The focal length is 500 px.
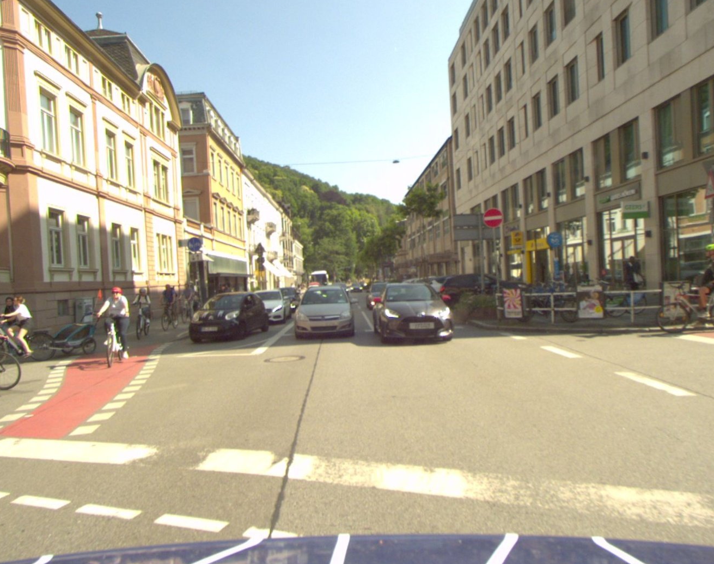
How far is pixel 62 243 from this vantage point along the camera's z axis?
1860 cm

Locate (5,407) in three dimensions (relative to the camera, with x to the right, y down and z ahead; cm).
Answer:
(-562, 200, 770)

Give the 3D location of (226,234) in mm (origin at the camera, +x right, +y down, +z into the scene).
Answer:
(-11899, -4247, 44291)

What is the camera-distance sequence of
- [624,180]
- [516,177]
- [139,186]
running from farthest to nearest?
[516,177] → [139,186] → [624,180]

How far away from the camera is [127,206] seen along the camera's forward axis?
24.0m

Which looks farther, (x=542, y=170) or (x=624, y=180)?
(x=542, y=170)

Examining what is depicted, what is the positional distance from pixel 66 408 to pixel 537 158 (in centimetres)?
3171

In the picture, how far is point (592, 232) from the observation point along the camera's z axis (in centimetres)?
2617

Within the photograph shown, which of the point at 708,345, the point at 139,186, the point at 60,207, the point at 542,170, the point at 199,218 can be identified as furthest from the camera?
the point at 199,218

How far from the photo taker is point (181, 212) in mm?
32223

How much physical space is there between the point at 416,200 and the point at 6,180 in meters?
21.8

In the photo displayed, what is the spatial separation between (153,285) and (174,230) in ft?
18.0

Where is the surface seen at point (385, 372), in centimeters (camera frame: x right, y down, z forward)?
(47, 158, 867)

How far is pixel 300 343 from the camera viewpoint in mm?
13817

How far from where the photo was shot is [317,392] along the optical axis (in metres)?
7.49

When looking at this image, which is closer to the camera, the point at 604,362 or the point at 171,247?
the point at 604,362

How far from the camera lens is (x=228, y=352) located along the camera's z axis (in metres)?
12.8

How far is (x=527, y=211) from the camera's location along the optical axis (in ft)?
117

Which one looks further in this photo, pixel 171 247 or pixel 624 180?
pixel 171 247

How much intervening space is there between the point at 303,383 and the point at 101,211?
1724 cm

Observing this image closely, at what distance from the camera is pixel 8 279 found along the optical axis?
15768mm

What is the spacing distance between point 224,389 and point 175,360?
4638mm

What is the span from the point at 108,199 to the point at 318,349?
15.0m
